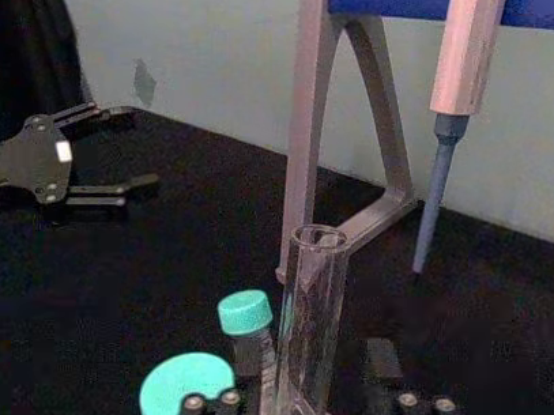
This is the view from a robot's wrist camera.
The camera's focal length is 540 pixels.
### distance camera the spot at pixel 512,94
Report lengths in mm.
414 millimeters.

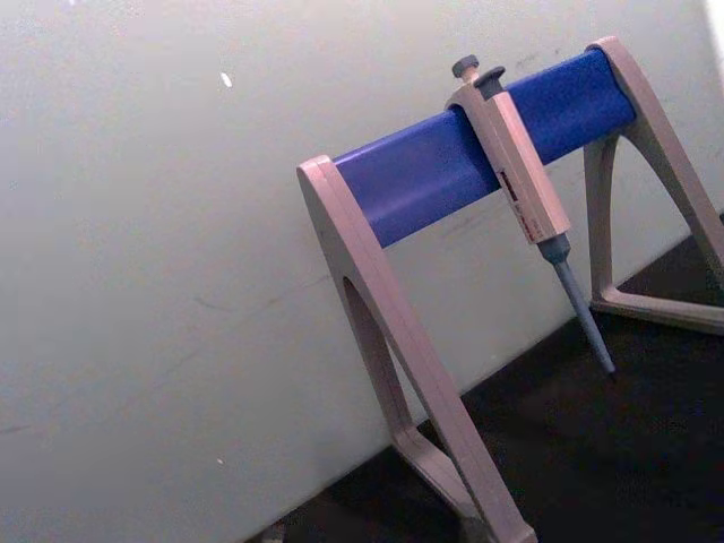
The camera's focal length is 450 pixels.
### distance camera the spot at pixel 670,78
Report lengths in mm.
471 millimeters.

